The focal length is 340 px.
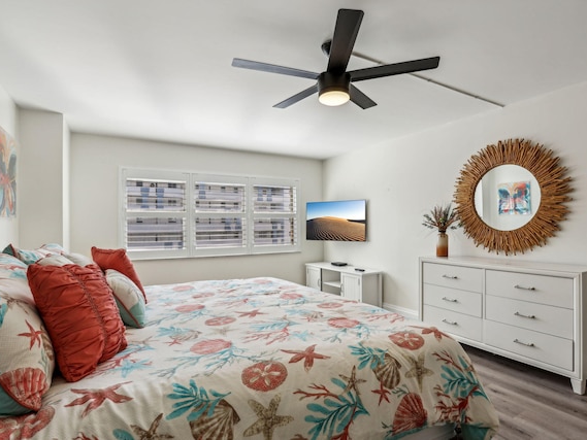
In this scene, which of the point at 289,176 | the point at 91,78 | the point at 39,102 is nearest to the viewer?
the point at 91,78

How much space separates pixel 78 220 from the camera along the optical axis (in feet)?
13.9

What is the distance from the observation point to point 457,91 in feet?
9.51

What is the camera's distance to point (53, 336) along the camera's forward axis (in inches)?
51.5

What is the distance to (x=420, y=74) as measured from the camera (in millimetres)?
2599

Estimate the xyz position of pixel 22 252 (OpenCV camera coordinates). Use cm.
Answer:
(-151, 18, 194)

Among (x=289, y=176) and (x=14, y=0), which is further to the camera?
(x=289, y=176)

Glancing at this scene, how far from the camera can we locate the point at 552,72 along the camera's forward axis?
2.54m

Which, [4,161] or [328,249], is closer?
[4,161]

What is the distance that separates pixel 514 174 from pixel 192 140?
3.80 m

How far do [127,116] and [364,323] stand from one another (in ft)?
10.5

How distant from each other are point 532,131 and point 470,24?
1.64 metres

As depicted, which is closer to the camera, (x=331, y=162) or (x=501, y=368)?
(x=501, y=368)

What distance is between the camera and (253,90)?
291 cm

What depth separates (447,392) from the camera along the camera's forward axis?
1.62m

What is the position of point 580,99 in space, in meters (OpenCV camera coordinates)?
(2.38, -1.00, 2.73)

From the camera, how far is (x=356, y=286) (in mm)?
4507

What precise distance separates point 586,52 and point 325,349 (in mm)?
2629

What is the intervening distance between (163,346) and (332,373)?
32.2 inches

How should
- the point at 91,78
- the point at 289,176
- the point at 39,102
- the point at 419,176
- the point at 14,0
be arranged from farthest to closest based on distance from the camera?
the point at 289,176
the point at 419,176
the point at 39,102
the point at 91,78
the point at 14,0

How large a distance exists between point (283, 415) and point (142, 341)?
849 millimetres

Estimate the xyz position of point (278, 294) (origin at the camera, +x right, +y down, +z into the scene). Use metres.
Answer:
(-0.12, 0.60, 2.76)

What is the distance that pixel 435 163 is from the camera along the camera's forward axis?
155 inches
